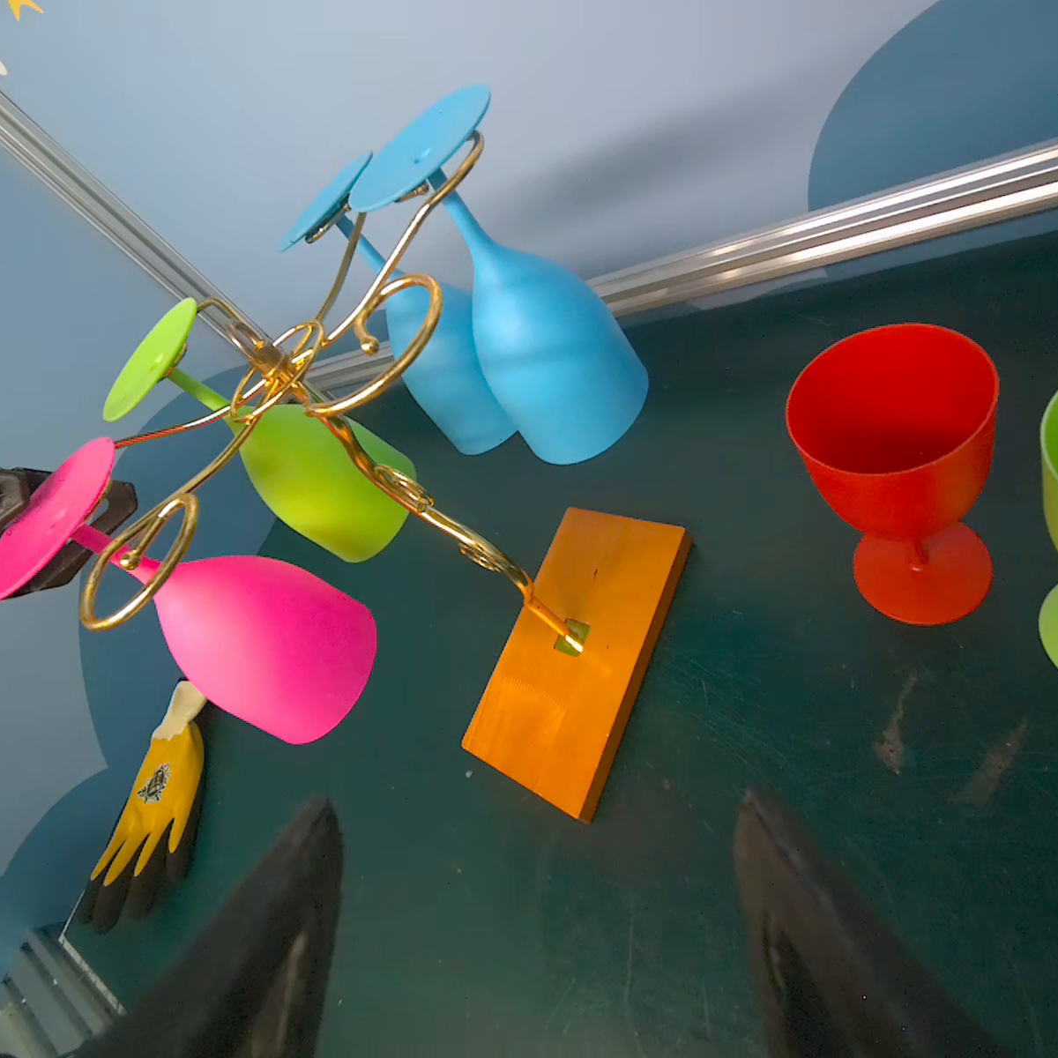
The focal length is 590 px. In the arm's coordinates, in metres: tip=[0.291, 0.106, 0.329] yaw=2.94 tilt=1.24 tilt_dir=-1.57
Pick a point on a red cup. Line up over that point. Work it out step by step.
Red cup: pixel (894, 398)
Spot straight below the gripper: (853, 989)
Offset right in the image ~ 0.115 m
Offset up in the image ~ 0.221 m
Image right, in the arm's axes = (cos(yaw), sin(yaw)) = (cos(2.94), sin(2.94)) = (-0.980, 0.200)
Image up, in the arm's axes = (-sin(yaw), cos(yaw)) = (-0.200, -0.980)
Move = offset right * image right + offset up * image up = 0.115 * (-0.980, 0.200) + 0.221 * (-0.200, -0.980) = (-0.157, -0.194) m
Goal = tip + move = (0.291, 0.106) + (-0.157, -0.194) = (0.134, -0.088) m
Distance to move = sqrt((-0.157)**2 + (-0.194)**2) = 0.250 m
Lined up before moving (within 0.02 m)? 0.250 >= 0.02, so no
